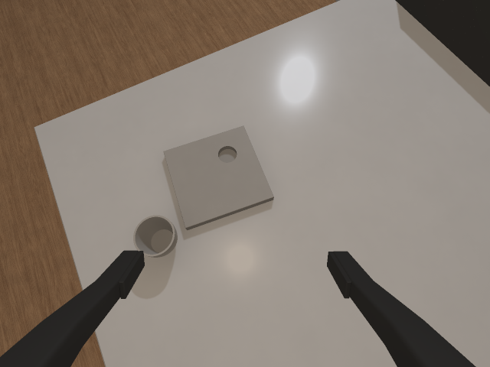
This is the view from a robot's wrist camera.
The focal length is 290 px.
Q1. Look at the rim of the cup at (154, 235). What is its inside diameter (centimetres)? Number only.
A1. 4.6

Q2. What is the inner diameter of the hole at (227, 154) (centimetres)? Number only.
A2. 2.8

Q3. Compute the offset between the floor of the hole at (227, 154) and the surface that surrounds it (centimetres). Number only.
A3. 0.9

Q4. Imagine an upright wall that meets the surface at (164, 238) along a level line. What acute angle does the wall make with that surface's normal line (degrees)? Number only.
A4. 0

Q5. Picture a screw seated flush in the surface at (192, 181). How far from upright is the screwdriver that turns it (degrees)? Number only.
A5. 0

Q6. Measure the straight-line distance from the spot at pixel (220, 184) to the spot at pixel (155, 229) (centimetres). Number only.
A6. 10.8

